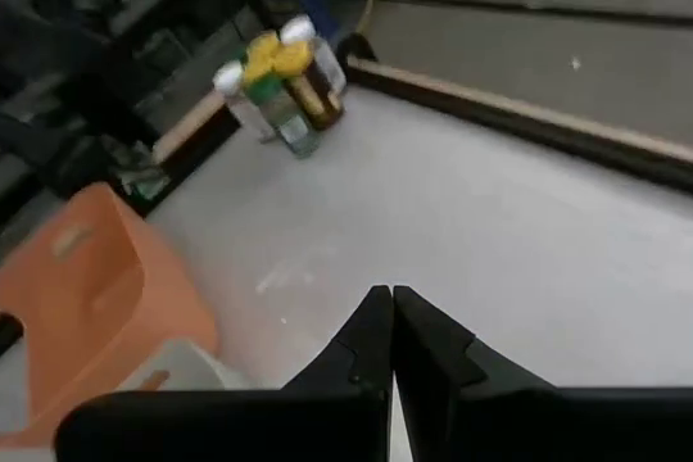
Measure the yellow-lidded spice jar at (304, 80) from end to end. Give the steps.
True size ≈ 11.1 cm
Edges: (286, 46), (329, 125)
Size in the image = √((329 - 286)² + (125 - 46)²) = 90 px
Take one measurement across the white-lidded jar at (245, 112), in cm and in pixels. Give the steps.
True size ≈ 11.1 cm
Edges: (223, 66), (259, 140)
Size in the image = √((259 - 223)² + (140 - 66)²) = 82 px
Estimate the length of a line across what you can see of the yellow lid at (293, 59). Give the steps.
True size ≈ 5.0 cm
Edges: (273, 66), (312, 53)
Size in the image = √((312 - 273)² + (66 - 53)²) = 41 px
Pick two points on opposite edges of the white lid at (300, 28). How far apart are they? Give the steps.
True size ≈ 4.5 cm
Edges: (279, 36), (312, 25)
Size in the image = √((312 - 279)² + (36 - 25)²) = 35 px
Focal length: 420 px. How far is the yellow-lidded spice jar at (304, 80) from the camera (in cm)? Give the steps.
Depth = focal length · true size / size in the image = 420 · 11.1 / 90 = 51.8 cm
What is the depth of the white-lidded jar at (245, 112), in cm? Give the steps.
Depth = focal length · true size / size in the image = 420 · 11.1 / 82 = 56.9 cm
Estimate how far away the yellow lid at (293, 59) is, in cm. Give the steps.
Depth = focal length · true size / size in the image = 420 · 5.0 / 41 = 51.2 cm
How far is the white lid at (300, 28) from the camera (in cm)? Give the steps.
Depth = focal length · true size / size in the image = 420 · 4.5 / 35 = 54.0 cm
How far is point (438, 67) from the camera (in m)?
1.927
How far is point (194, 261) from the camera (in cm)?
54.2
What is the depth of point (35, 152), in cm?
53.9
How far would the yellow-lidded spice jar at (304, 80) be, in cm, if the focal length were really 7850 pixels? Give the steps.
Depth = focal length · true size / size in the image = 7850 · 11.1 / 90 = 968.2 cm
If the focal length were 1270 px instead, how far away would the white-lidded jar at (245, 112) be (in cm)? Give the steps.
Depth = focal length · true size / size in the image = 1270 · 11.1 / 82 = 171.9 cm
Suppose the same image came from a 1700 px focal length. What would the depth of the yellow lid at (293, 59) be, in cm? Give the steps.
Depth = focal length · true size / size in the image = 1700 · 5.0 / 41 = 207.3 cm
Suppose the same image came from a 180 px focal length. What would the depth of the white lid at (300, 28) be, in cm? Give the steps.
Depth = focal length · true size / size in the image = 180 · 4.5 / 35 = 23.1 cm
